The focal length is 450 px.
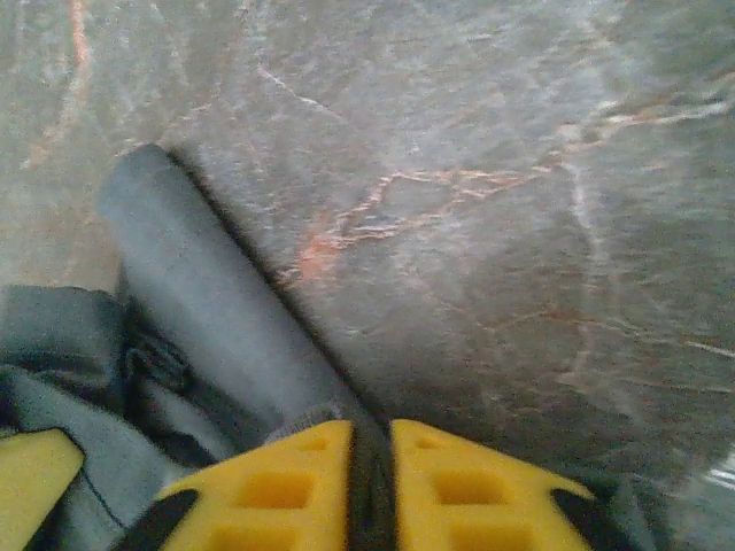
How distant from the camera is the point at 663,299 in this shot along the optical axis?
0.221ft

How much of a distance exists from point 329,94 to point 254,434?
0.09 m

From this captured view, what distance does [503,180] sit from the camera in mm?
76

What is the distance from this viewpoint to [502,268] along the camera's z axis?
82 millimetres

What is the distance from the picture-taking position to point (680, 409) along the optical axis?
0.07 meters

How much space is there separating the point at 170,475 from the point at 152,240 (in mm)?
68

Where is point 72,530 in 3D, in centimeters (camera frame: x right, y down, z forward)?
(-9.5, 8.2, 14.1)

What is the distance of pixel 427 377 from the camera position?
10.1 centimetres

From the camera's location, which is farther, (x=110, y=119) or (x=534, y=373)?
(x=110, y=119)

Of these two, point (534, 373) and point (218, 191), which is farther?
point (218, 191)

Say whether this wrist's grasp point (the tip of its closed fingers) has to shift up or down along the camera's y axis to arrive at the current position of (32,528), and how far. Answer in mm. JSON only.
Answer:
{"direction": "down", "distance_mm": 38}

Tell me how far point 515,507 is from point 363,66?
0.257 feet

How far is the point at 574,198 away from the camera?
0.07 metres

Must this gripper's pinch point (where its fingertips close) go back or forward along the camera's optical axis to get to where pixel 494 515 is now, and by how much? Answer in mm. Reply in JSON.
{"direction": "back", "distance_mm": 34}

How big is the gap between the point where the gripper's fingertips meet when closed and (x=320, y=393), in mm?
24

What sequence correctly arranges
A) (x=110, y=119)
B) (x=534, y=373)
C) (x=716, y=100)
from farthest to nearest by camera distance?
(x=110, y=119) → (x=534, y=373) → (x=716, y=100)

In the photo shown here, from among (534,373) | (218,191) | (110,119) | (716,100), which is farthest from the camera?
(110,119)

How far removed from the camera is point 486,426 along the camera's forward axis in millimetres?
95

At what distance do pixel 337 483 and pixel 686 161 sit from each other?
0.07 meters

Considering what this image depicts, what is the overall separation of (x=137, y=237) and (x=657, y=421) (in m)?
0.13

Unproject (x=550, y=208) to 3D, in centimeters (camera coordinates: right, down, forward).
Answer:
(2.9, -1.0, 7.3)

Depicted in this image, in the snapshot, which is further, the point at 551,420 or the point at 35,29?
the point at 35,29

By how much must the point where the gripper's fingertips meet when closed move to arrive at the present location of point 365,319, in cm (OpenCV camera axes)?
(-0.2, -2.4, 1.3)

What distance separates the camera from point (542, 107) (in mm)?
69

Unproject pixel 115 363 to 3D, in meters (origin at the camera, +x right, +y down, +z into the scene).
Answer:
(-0.081, 0.029, 0.140)

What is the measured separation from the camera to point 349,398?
0.12 m

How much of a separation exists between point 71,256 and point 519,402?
212 mm
